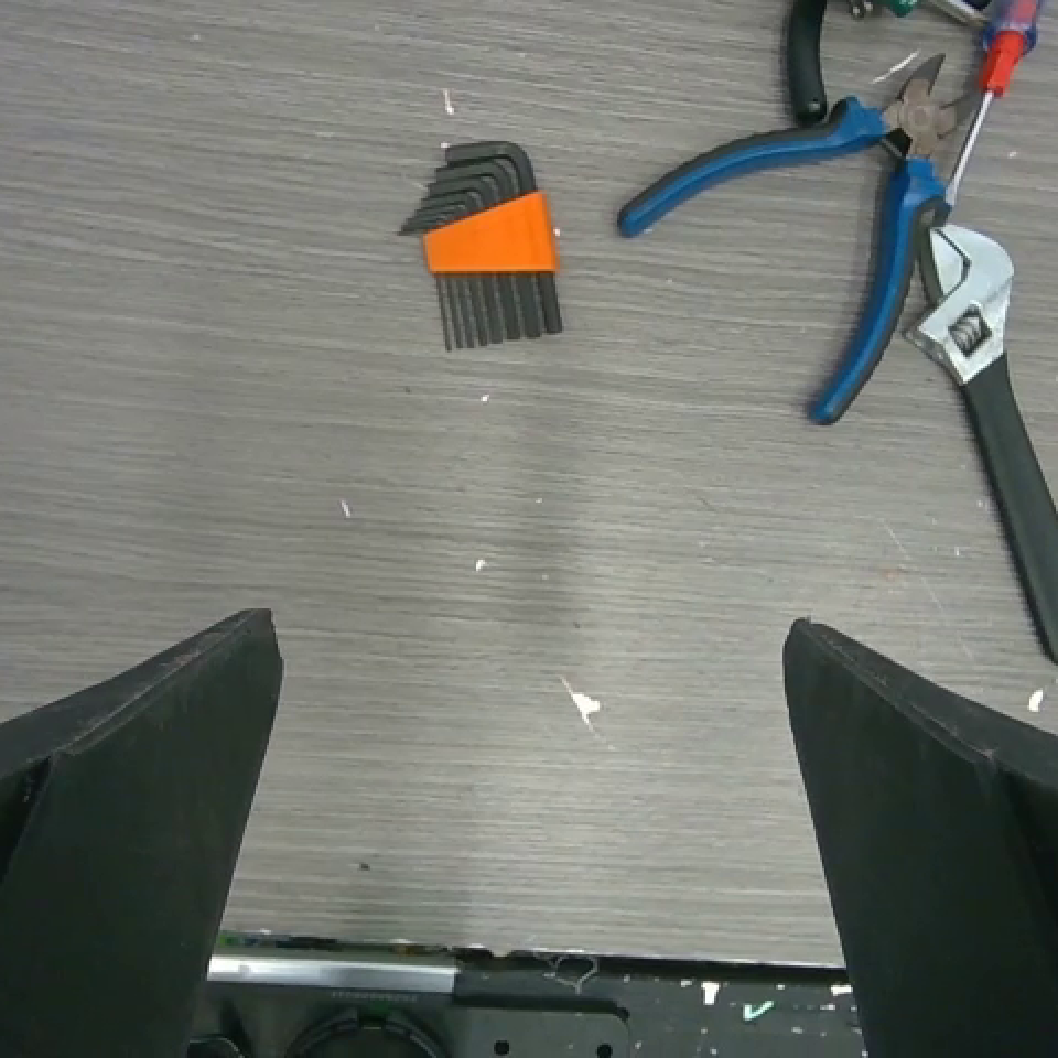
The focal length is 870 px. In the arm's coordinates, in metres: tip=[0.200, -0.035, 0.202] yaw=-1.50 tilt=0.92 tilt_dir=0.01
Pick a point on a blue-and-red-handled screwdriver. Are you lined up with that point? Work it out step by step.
Blue-and-red-handled screwdriver: at (1010, 34)
Where the gripper would land, going straight down: (493, 592)
Error right in the image ≈ 0.205 m
Error up in the image ≈ 0.226 m
Image right, in the arm's axes = (cos(yaw), sin(yaw)) = (cos(-1.50), sin(-1.50)) = (0.071, -0.997)
Image up, in the arm's axes = (-sin(yaw), cos(yaw)) = (0.997, 0.071)
Move = error right · image right + error up · image up = 0.205 · (0.071, -0.997) + 0.226 · (0.997, 0.071) = (0.240, -0.188) m
Goal = tip + move = (0.200, -0.035) + (0.240, -0.188) = (0.440, -0.223) m
Length of the move = √(0.240² + (-0.188)²) = 0.305 m
Lined up (within 0.02 m)? 0.305 ≥ 0.02, so no
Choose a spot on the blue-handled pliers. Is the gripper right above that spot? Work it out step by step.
Blue-handled pliers: at (911, 126)
Where the gripper would land, going straight down: (493, 592)
Error right in the image ≈ 0.163 m
Error up in the image ≈ 0.186 m
Image right, in the arm's axes = (cos(yaw), sin(yaw)) = (cos(-1.50), sin(-1.50)) = (0.071, -0.997)
Image up, in the arm's axes = (-sin(yaw), cos(yaw)) = (0.997, 0.071)
Move = error right · image right + error up · image up = 0.163 · (0.071, -0.997) + 0.186 · (0.997, 0.071) = (0.197, -0.149) m
Goal = tip + move = (0.200, -0.035) + (0.197, -0.149) = (0.397, -0.184) m
Length of the move = √(0.197² + (-0.149)²) = 0.247 m
Lined up (within 0.02 m)? 0.247 ≥ 0.02, so no
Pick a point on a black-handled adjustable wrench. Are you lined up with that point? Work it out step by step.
Black-handled adjustable wrench: at (966, 270)
Where the gripper would land, going straight down: (493, 592)
Error right in the image ≈ 0.189 m
Error up in the image ≈ 0.132 m
Image right, in the arm's axes = (cos(yaw), sin(yaw)) = (cos(-1.50), sin(-1.50)) = (0.071, -0.997)
Image up, in the arm's axes = (-sin(yaw), cos(yaw)) = (0.997, 0.071)
Move = error right · image right + error up · image up = 0.189 · (0.071, -0.997) + 0.132 · (0.997, 0.071) = (0.145, -0.179) m
Goal = tip + move = (0.200, -0.035) + (0.145, -0.179) = (0.345, -0.214) m
Length of the move = √(0.145² + (-0.179)²) = 0.230 m
Lined up (within 0.02 m)? 0.230 ≥ 0.02, so no
